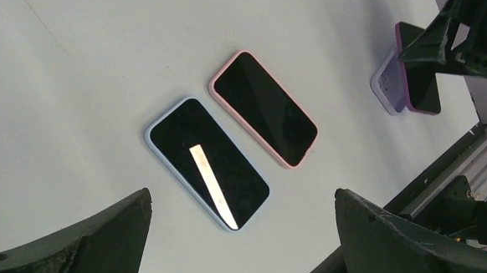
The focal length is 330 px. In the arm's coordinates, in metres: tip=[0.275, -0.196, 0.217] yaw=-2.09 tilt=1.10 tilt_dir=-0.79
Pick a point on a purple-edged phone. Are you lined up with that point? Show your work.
Purple-edged phone: pixel (422, 97)
Where the gripper would land if it went straight down: (148, 203)
Gap right in the image ≈ 0.381 m
Gap up in the image ≈ 0.156 m
Image right, in the arm's axes = (cos(yaw), sin(yaw)) = (cos(-2.09), sin(-2.09)) = (-0.496, -0.868)
Image up, in the arm's axes = (-sin(yaw), cos(yaw)) = (0.868, -0.496)
Move = gap right × image right + gap up × image up = 0.381 × (-0.496, -0.868) + 0.156 × (0.868, -0.496) = (-0.054, -0.408) m
Goal = tip + move = (0.275, -0.196) + (-0.054, -0.408) = (0.221, -0.604) m
Distance to move = √((-0.054)² + (-0.408)²) = 0.412 m
Lined up (within 0.02 m)? 0.412 ≥ 0.02, so no
